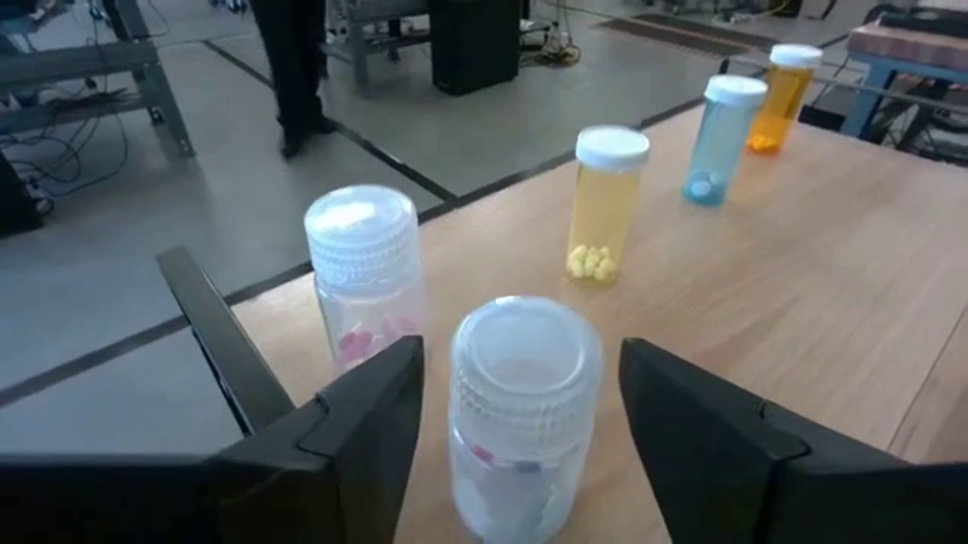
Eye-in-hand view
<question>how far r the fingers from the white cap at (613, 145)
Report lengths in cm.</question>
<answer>10</answer>
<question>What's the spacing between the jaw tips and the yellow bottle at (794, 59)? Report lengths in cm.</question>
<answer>28</answer>
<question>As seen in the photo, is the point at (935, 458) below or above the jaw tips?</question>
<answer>below</answer>
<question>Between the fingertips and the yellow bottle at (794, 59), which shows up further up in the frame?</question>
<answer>the yellow bottle at (794, 59)</answer>
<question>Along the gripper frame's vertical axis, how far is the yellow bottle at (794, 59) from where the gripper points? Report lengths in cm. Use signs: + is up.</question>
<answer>8</answer>
